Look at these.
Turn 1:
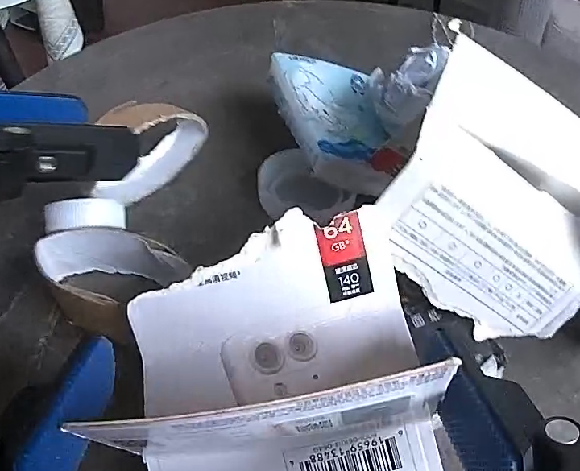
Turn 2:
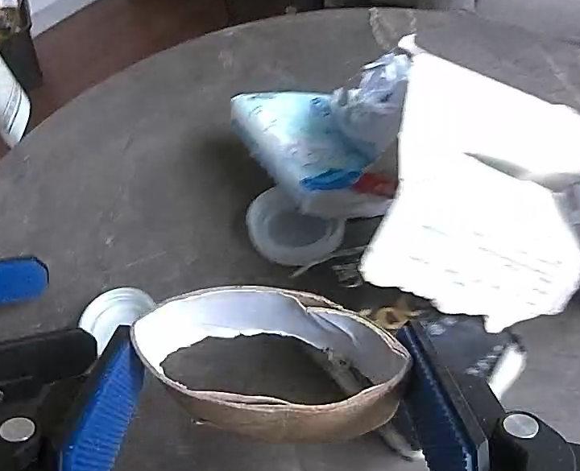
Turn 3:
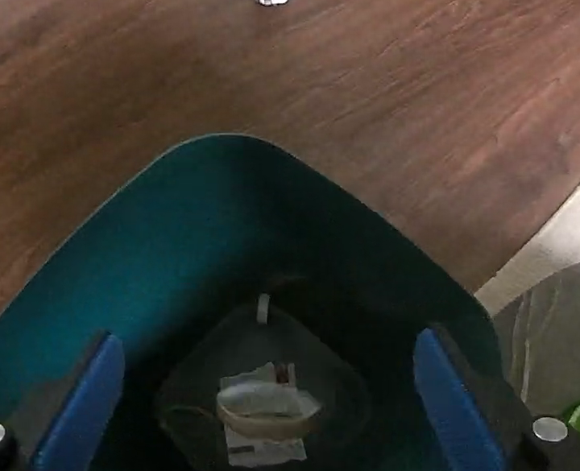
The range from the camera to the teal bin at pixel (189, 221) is 32.1 centimetres.
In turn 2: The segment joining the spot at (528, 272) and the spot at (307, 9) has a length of 166.4 centimetres.
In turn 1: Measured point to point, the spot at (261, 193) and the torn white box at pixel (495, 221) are 9.7 centimetres apart.
